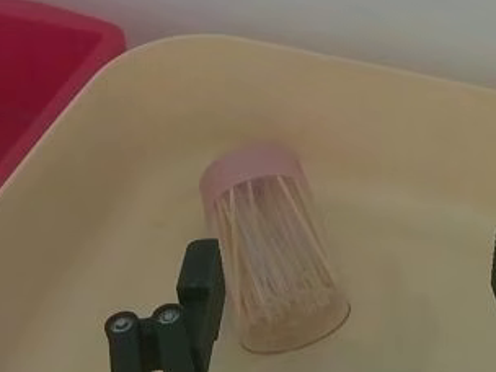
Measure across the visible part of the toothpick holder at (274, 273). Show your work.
Physical span ≈ 9.2 cm
Opposite edges: (234, 150), (302, 346)
Span in pixels = √((302 - 234)² + (346 - 150)²) = 207 px
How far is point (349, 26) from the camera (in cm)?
33.7
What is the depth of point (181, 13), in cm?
36.1
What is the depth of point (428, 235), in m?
0.330
